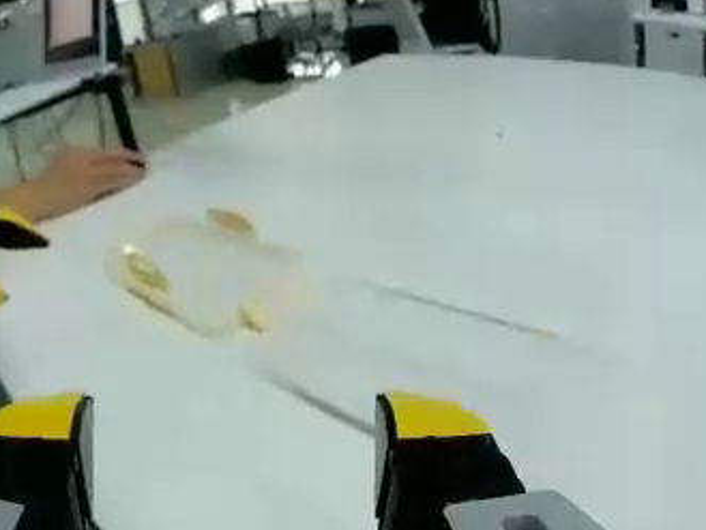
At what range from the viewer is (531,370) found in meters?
0.26

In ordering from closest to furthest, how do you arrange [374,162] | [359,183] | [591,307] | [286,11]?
[591,307]
[359,183]
[374,162]
[286,11]

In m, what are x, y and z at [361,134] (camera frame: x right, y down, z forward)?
(0.016, -0.190, 0.653)

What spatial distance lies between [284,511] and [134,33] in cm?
569.6

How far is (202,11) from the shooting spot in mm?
4529

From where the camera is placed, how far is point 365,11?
13.369ft

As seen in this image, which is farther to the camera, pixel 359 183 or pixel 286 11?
pixel 286 11

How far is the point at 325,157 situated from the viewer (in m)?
0.58

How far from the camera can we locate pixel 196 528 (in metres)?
0.19

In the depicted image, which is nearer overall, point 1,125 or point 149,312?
point 149,312

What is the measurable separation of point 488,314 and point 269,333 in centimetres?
15.1

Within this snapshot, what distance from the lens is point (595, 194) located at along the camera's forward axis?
424mm

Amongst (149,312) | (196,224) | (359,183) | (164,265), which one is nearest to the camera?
(149,312)

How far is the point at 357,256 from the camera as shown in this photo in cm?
38.2

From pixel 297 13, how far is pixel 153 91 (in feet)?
6.34

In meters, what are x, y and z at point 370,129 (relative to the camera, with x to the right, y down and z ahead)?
(0.030, -0.199, 0.663)

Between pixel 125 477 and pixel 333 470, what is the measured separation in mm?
111

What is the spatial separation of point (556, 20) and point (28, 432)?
1689 mm

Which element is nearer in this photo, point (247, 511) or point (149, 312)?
point (247, 511)

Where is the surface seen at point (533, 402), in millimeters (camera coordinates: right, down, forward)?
(107, 81, 241)

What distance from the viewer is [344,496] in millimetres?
206

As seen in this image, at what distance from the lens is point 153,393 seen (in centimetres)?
26.2

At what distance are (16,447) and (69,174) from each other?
0.56 metres
